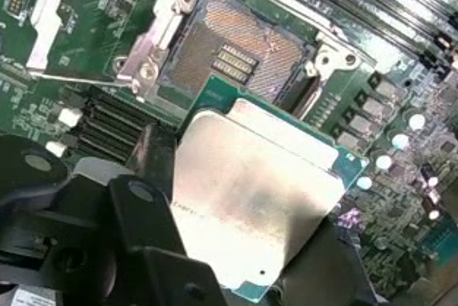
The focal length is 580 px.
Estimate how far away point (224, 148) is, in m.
0.140
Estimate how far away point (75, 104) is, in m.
0.275
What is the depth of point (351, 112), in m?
0.289
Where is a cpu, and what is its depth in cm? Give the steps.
Position in the image: (255, 192)
Edge pixels: (176, 155), (312, 233)
Apparent span = √((312 − 176)² + (233 − 155)²) = 157 px
True span ≈ 4.1 cm
Depth = focal length × true span / apparent span = 580 × 4.1 / 157 = 15.1 cm
